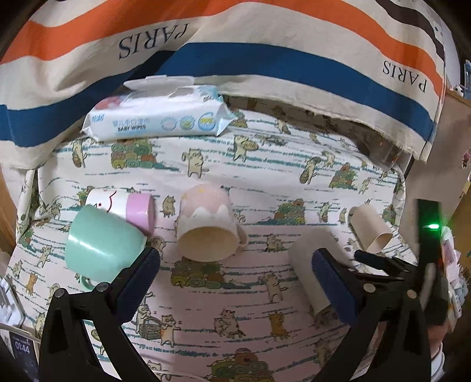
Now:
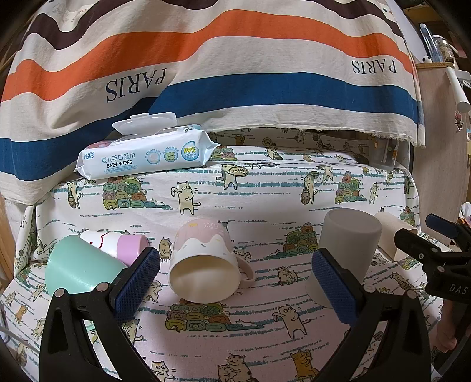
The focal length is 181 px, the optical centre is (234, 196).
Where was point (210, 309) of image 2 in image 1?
[208, 267]
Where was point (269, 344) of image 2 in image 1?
[253, 303]
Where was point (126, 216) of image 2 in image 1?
[133, 174]
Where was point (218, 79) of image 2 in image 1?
[245, 45]
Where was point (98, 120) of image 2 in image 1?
[107, 77]
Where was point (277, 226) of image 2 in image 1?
[273, 197]
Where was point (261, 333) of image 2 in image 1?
[248, 293]
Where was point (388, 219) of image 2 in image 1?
[370, 214]
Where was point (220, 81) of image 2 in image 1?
[246, 48]
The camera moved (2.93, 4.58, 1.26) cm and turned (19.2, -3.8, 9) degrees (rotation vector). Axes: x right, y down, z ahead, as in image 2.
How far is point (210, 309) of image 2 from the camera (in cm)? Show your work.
Match in image 1: (208, 267)
Lens distortion: too large to triangulate
Estimated depth ≈ 18.6 cm
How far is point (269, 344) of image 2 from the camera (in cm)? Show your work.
Match in image 1: (253, 303)
Lens distortion: too large to triangulate
Estimated depth ≈ 13.6 cm
